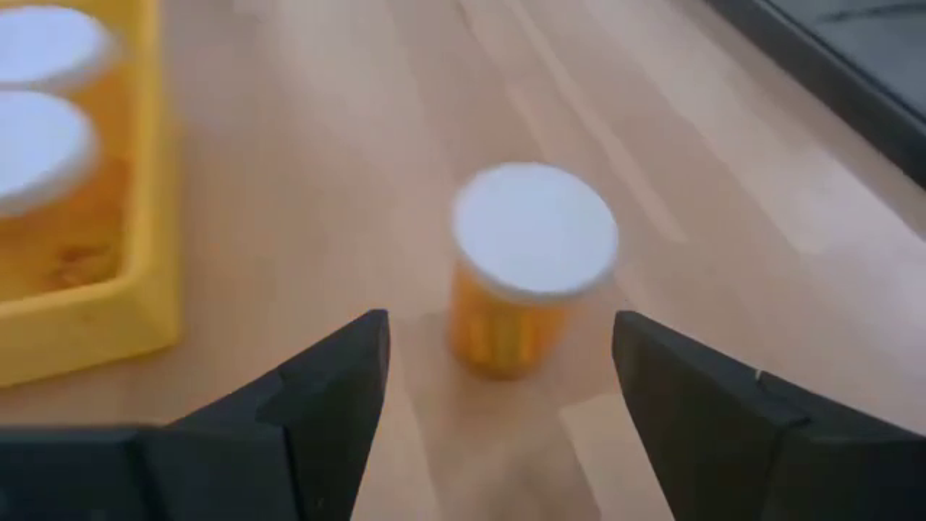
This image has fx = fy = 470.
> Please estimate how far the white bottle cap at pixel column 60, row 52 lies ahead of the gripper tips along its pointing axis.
About 6.6 centimeters, forward only.
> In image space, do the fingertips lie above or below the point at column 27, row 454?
In the photo, the fingertips are above the point at column 27, row 454.
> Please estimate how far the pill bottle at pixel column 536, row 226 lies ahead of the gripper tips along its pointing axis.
About 2.0 centimeters, forward only.
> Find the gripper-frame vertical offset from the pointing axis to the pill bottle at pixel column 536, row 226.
The gripper's vertical error to the pill bottle at pixel column 536, row 226, expressed in its own frame, is 2.1 centimeters up.
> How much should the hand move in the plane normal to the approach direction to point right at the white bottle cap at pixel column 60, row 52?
It's 13.8 centimeters to the left and 6.5 centimeters up in the gripper's frame.
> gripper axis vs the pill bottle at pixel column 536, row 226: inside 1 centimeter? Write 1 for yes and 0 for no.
0
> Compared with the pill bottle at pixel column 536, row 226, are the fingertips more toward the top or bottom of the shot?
The fingertips are nearer the bottom of the shot than the pill bottle at pixel column 536, row 226.
